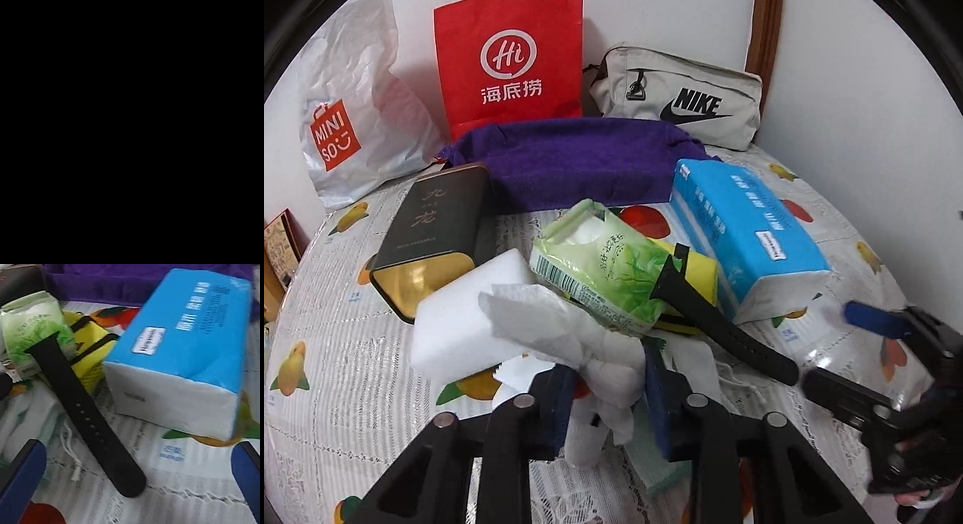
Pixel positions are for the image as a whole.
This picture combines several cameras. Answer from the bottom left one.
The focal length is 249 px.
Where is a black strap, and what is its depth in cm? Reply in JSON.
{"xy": [89, 411], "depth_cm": 17.2}
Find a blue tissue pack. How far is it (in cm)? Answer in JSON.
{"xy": [189, 342], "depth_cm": 15.4}
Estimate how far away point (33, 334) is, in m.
0.194
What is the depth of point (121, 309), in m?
0.301
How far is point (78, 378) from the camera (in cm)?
18.0
